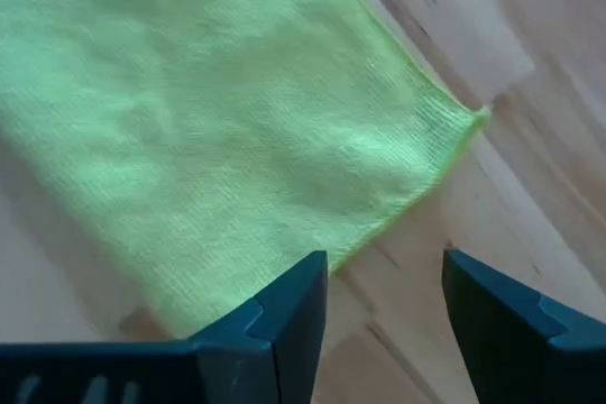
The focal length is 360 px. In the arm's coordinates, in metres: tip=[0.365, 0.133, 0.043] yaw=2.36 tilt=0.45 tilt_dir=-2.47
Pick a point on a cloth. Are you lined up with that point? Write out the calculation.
Cloth: at (233, 128)
Going straight down, the gripper lands at: (370, 255)
Offset right in the picture ≈ -0.061 m
Offset up in the picture ≈ 0.055 m
Picture right, in the arm's axes = (cos(yaw), sin(yaw)) = (cos(2.36), sin(2.36)) = (-0.710, 0.704)
Picture up, in the arm's axes = (-sin(yaw), cos(yaw)) = (-0.704, -0.710)
Move = offset right * picture right + offset up * picture up = -0.061 * (-0.710, 0.704) + 0.055 * (-0.704, -0.710) = (0.005, -0.082) m
New position = tip + move = (0.365, 0.133) + (0.005, -0.082) = (0.370, 0.051) m
Length of the move = sqrt(0.005^2 + (-0.082)^2) = 0.082 m
Lined up (within 0.02 m)? 0.082 >= 0.02, so no
